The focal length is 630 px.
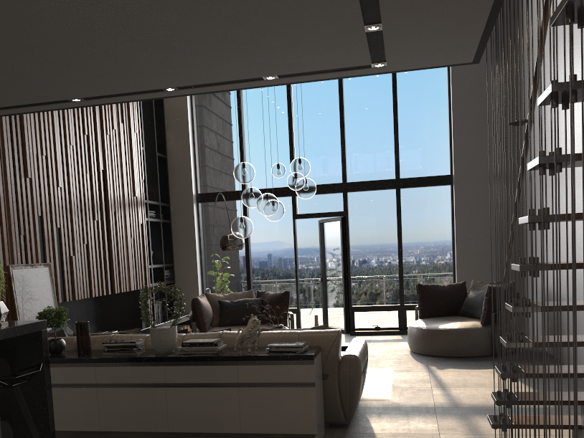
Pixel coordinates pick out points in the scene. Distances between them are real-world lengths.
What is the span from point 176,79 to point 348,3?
1548mm

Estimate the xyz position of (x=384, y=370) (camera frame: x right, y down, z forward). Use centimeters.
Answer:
(108, 175, 715)

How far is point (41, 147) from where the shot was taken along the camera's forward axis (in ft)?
22.4

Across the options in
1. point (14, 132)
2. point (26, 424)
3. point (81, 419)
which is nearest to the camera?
point (26, 424)

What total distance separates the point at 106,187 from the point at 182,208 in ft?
8.80

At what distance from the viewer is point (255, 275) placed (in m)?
10.8

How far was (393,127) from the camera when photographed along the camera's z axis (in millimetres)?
10532

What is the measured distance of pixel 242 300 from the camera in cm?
900

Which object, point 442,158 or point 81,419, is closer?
point 81,419

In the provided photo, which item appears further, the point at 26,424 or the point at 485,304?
the point at 485,304

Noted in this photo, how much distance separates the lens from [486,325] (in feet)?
25.8

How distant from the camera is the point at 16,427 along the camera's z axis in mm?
3226

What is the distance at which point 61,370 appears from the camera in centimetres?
479

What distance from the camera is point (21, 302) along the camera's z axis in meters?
6.08

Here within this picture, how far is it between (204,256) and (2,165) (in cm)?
520

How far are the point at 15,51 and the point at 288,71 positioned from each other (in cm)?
169

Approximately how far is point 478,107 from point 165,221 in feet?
17.4

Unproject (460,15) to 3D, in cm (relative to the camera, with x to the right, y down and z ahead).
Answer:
(89, -106, 353)

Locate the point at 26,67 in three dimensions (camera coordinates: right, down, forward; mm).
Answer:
(-1615, -916, 3905)

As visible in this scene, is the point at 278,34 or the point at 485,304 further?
the point at 485,304

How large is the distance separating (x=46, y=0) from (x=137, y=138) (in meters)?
6.48

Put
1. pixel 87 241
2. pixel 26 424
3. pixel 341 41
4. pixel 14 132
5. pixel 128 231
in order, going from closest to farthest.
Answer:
pixel 26 424 < pixel 341 41 < pixel 14 132 < pixel 87 241 < pixel 128 231

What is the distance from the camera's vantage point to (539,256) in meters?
8.41
